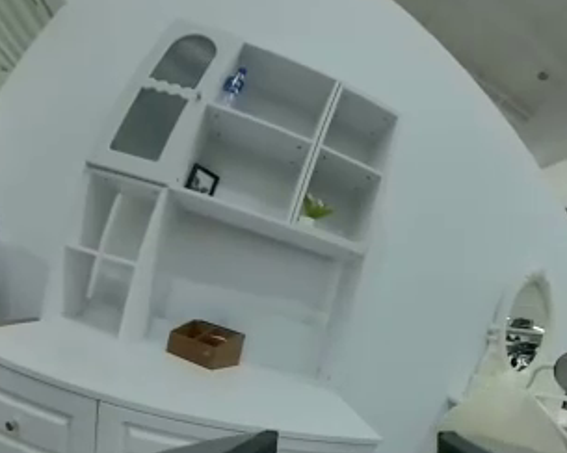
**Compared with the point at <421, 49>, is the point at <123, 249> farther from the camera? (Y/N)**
N

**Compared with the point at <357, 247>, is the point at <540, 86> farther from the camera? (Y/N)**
Y

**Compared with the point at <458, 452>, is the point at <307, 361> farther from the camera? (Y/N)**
Y

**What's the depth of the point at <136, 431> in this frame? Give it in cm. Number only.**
43.4

